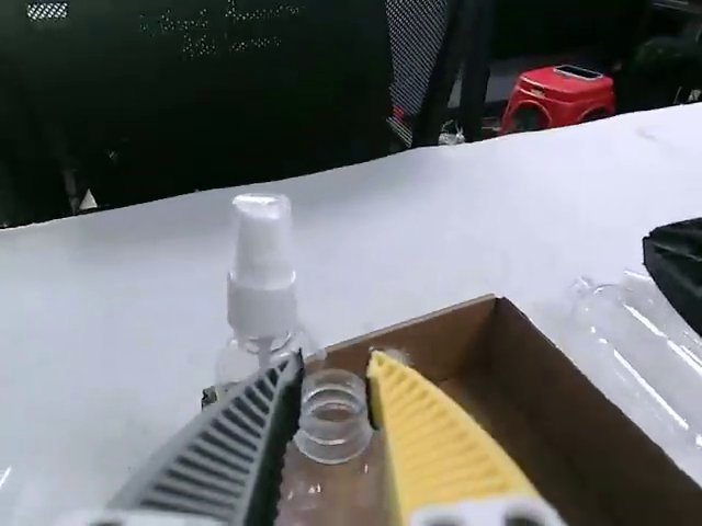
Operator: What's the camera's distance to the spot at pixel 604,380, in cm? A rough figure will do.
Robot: 27 centimeters
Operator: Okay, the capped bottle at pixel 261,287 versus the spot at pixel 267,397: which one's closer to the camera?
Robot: The spot at pixel 267,397
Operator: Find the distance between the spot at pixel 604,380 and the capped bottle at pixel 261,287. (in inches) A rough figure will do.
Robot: 8 inches
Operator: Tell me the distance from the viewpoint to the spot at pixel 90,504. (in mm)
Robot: 224 millimeters
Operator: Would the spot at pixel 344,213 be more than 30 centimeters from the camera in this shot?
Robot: Yes
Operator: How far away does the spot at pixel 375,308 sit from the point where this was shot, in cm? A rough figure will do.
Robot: 32 centimeters
